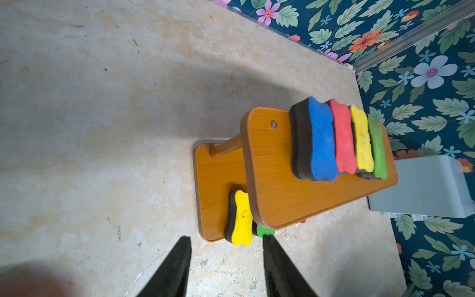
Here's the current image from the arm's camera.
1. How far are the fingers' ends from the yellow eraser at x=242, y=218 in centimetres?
15.9 cm.
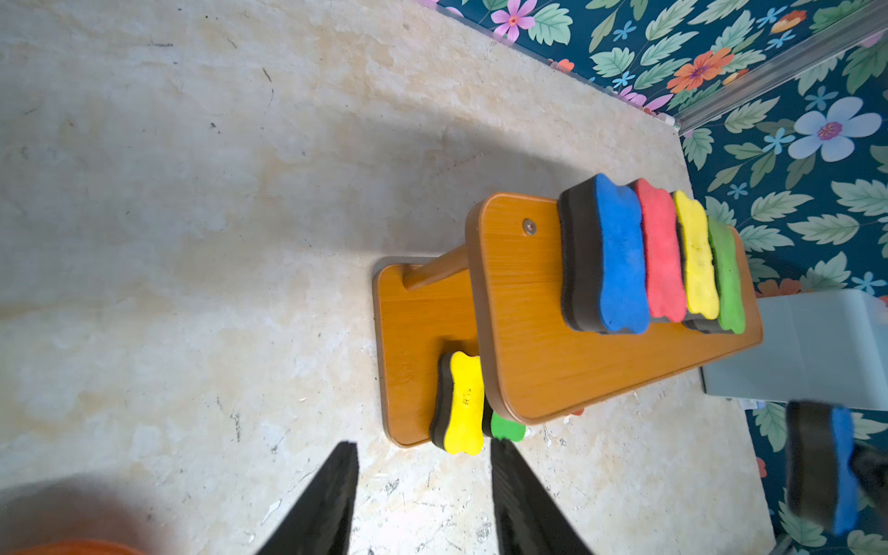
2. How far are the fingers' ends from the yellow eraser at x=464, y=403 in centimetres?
15.8 cm.
